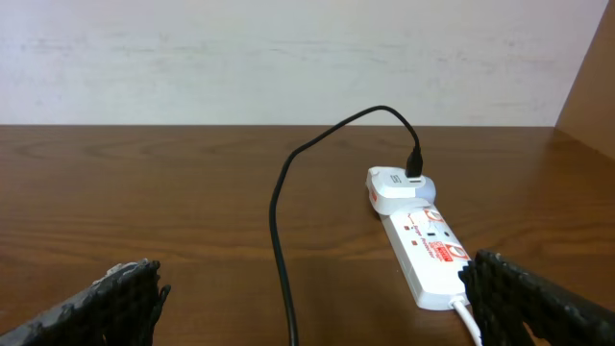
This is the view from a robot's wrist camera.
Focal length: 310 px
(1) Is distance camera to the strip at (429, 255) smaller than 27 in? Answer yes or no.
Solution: Yes
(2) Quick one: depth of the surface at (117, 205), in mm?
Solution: About 391 mm
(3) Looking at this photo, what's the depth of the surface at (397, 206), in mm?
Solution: About 347 mm
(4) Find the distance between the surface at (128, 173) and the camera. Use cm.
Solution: About 45.6 cm
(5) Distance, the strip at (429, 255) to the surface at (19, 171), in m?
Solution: About 0.565 m
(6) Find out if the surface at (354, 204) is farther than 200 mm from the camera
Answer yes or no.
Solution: Yes
